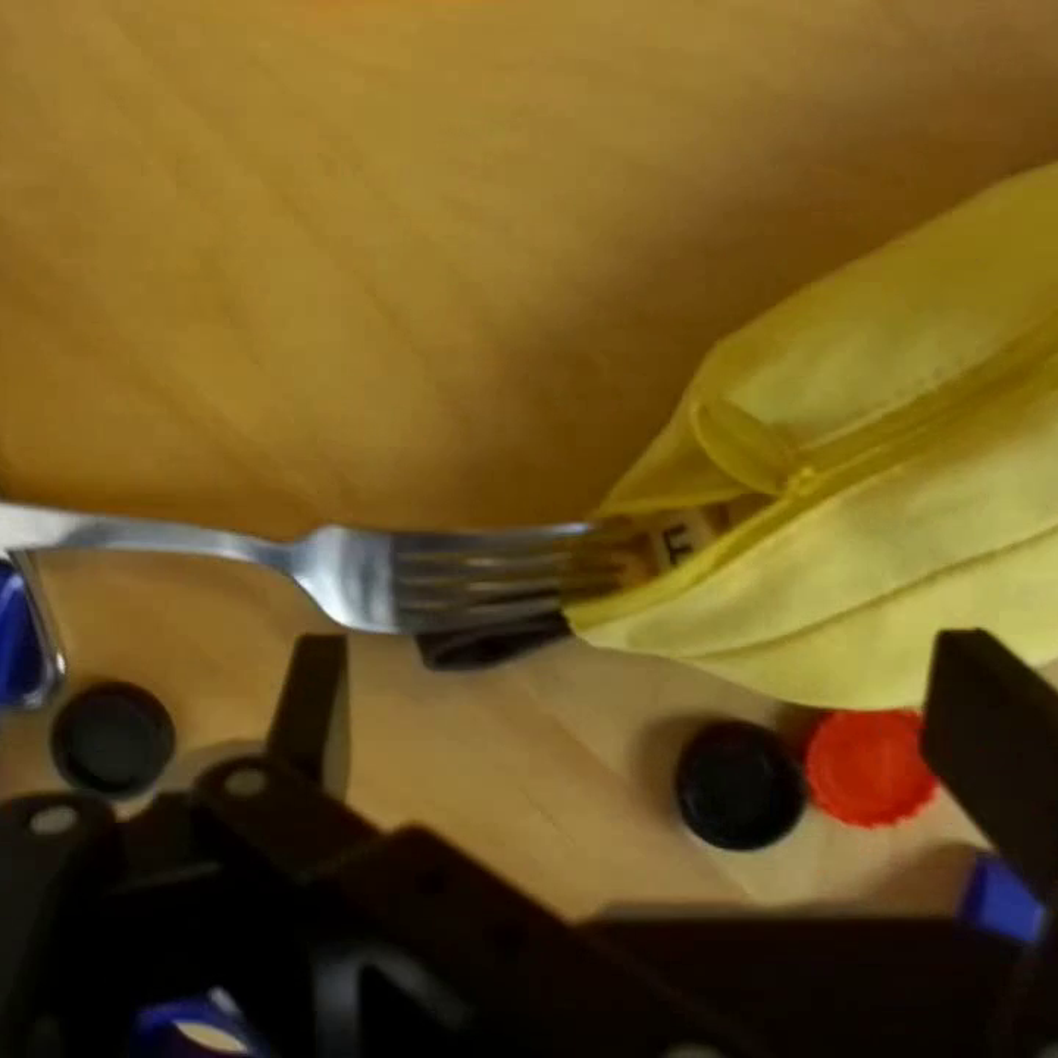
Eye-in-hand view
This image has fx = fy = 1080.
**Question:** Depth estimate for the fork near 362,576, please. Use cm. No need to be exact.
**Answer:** approximately 25 centimetres

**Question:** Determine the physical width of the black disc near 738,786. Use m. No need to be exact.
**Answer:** approximately 0.03 metres

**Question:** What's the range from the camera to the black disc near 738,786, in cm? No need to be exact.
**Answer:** approximately 26 centimetres

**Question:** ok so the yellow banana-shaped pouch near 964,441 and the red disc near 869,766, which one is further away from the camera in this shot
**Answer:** the red disc

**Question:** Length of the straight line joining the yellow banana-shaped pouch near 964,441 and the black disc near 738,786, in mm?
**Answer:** approximately 99 millimetres

